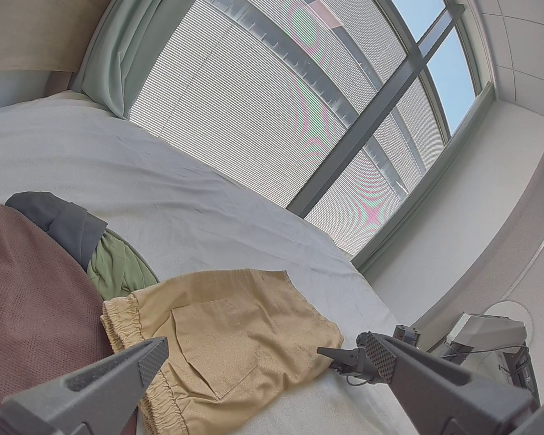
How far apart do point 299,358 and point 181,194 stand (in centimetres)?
53.0

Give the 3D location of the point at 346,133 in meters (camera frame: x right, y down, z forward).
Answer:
(0.571, -0.650, 1.536)

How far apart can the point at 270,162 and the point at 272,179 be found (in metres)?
0.134

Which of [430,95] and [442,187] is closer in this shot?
[430,95]

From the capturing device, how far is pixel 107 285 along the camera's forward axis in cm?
20.8

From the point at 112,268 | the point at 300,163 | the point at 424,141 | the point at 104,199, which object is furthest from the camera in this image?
the point at 424,141

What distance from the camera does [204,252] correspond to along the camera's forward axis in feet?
1.482

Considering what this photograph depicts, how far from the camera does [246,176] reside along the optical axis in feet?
4.614

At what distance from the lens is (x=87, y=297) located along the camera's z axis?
0.582 ft

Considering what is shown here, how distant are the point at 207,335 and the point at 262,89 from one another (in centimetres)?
125.4

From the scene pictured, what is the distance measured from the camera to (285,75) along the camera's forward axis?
1.135 m

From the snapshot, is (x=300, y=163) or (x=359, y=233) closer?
(x=300, y=163)

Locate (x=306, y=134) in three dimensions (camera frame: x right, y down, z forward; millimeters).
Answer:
(236, -576, 1419)

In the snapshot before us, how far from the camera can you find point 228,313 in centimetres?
31.8

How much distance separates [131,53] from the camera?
68.7 cm

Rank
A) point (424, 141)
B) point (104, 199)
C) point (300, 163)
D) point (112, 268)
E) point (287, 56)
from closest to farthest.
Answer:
1. point (112, 268)
2. point (104, 199)
3. point (287, 56)
4. point (300, 163)
5. point (424, 141)

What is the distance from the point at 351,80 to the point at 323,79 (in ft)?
0.790

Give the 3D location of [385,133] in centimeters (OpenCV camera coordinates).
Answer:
(92.0, -68.8, 156.6)

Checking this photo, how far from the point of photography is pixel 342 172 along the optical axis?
1.555 m

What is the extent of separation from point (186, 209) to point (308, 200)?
1176 millimetres

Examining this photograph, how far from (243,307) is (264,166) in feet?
3.882

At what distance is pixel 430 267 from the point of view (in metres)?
1.711

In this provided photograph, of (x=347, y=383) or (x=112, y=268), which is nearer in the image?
(x=112, y=268)
